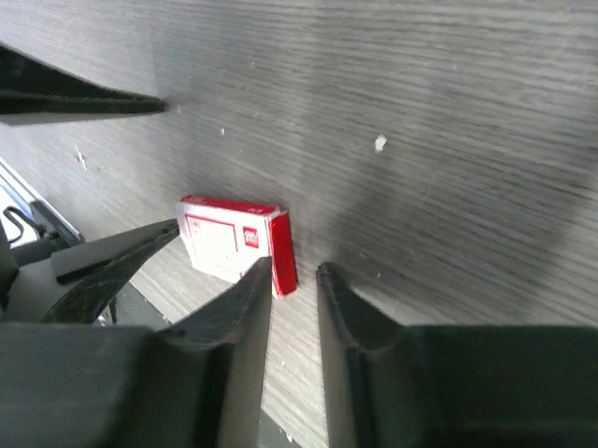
Operator: Determine the axial distance between the fingertips and the box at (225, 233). A rough figure will do.
Robot: 24mm.
Operator: Determine the left-right offset of the box from the fingertips. A rough figure will do.
Robot: 32mm to the left.
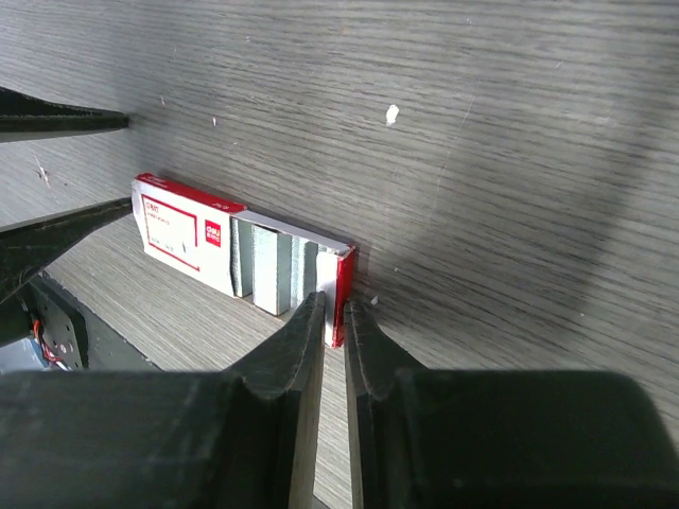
Operator: Determine the axial distance between the fingertips and the silvery staple strip at (272, 246). A rough figure will do.
Robot: 19mm.
Operator: Determine the left-right offset of the silvery staple strip at (272, 246) from the fingertips. A rough figure will do.
Robot: 23mm to the left.
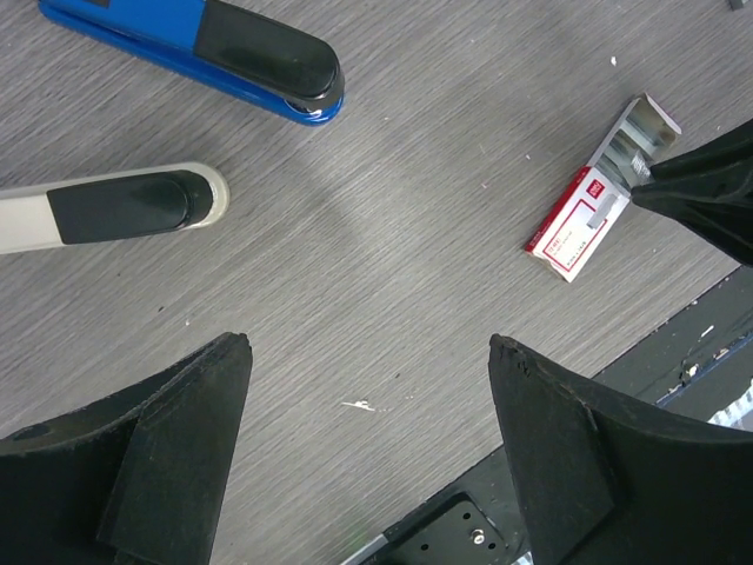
Operator: Determine the axial distance between the fingertips and the blue stapler at (228, 47). A rough figure will do.
Robot: 125mm.
Operator: Determine the left-right offset of the blue stapler at (228, 47) from the fingertips. A rough figure will do.
Robot: 60mm to the left.
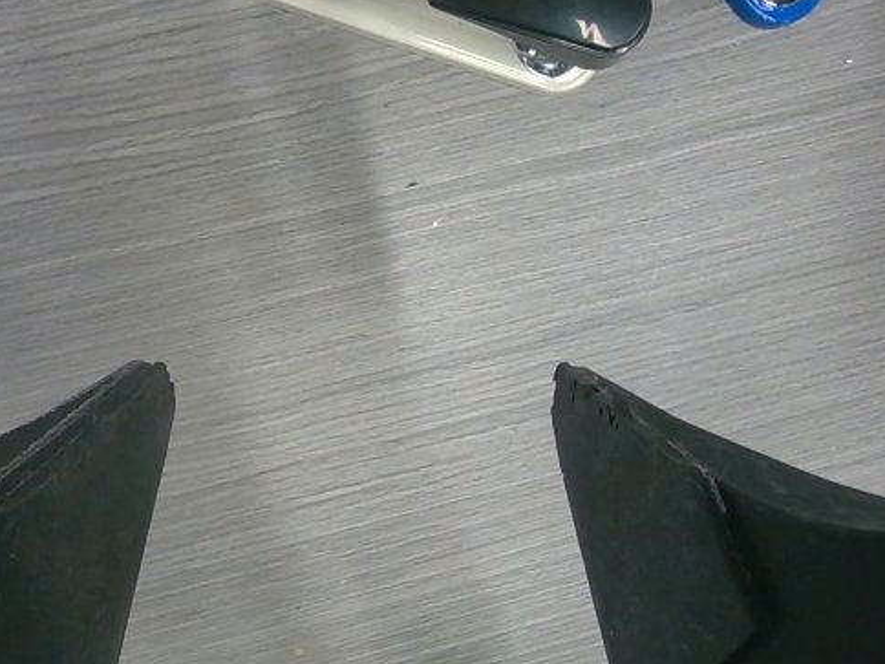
Operator: Determine the axial distance between the fingertips and the cream stapler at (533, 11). A rough figure will do.
Robot: 109mm.
Operator: Determine the left-right offset of the cream stapler from the fingertips. A rough figure will do.
Robot: 49mm to the right.
